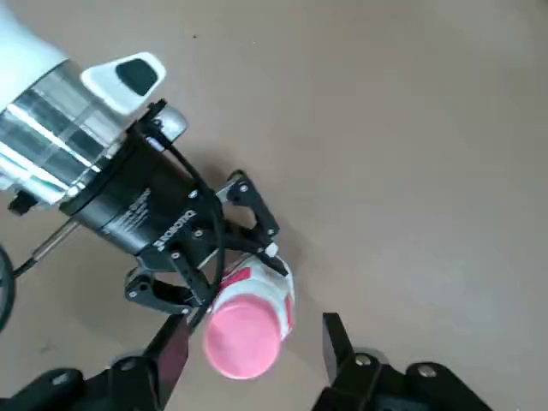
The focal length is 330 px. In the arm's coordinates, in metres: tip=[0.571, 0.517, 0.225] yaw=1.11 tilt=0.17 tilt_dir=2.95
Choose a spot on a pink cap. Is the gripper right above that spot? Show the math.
Pink cap: at (244, 336)
Where the gripper would land: (257, 323)
Offset right in the image ≈ -0.005 m
Offset up in the image ≈ -0.004 m
Image right, in the arm's axes = (cos(yaw), sin(yaw)) = (cos(1.11), sin(1.11)) = (0.445, 0.896)
Image up, in the arm's axes = (-sin(yaw), cos(yaw)) = (-0.896, 0.445)
Move = offset right × image right + offset up × image up = -0.005 × (0.445, 0.896) + (-0.004) × (-0.896, 0.445) = (0.001, -0.006) m
New position = tip + move = (0.571, 0.517) + (0.001, -0.006) = (0.572, 0.511) m
Distance to move = √(0.001² + (-0.006)²) = 0.006 m
Lined up (within 0.02 m)? 0.006 < 0.02, so yes
